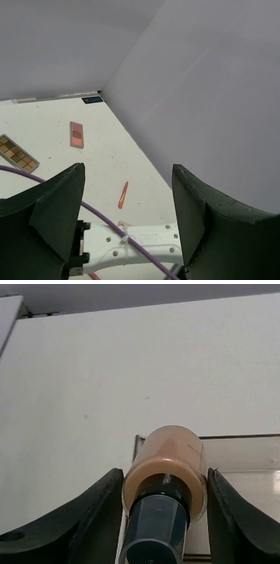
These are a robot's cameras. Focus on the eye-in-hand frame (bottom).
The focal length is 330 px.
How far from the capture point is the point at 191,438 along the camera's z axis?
0.542 ft

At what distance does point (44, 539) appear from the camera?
0.075 m

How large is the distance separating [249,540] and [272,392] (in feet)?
0.829

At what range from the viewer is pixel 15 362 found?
1.383 ft

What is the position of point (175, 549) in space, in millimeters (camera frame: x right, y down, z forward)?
(11, 39, 102)

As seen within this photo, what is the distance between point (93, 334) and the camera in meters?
0.410

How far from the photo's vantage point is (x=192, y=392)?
32.1 centimetres

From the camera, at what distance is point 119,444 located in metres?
0.315

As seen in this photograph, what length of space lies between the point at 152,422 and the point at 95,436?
0.190 ft

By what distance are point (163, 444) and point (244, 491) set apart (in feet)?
0.450

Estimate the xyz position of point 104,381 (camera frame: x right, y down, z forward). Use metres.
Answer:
(-0.037, -0.045, 0.363)

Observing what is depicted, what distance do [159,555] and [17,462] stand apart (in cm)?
26.8

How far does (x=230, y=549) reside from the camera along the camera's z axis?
0.067 meters

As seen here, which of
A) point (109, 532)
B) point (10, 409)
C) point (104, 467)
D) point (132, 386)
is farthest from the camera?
point (10, 409)

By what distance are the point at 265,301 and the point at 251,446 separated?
0.183 m

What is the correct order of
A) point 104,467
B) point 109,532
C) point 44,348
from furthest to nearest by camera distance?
point 44,348 > point 104,467 > point 109,532

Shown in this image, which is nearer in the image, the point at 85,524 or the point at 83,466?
the point at 85,524

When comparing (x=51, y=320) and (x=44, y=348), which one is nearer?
(x=44, y=348)

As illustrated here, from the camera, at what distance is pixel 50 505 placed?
0.302 meters

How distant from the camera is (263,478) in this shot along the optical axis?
10.08 inches

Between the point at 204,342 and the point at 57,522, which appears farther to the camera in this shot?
the point at 204,342

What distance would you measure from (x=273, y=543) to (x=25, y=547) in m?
0.051

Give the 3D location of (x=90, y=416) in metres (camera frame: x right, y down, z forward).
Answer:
(-0.049, -0.007, 0.343)
